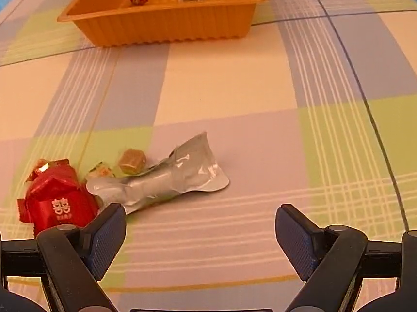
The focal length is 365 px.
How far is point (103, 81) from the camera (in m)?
0.438
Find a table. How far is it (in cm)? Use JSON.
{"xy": [347, 90], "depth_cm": 35.7}
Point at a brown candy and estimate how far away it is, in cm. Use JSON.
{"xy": [131, 159], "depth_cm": 32.2}
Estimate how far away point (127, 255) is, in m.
0.266
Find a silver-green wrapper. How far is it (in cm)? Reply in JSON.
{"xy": [172, 179], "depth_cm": 29.0}
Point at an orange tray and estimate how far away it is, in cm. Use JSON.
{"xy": [172, 22], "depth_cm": 43.2}
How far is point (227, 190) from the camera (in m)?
0.297
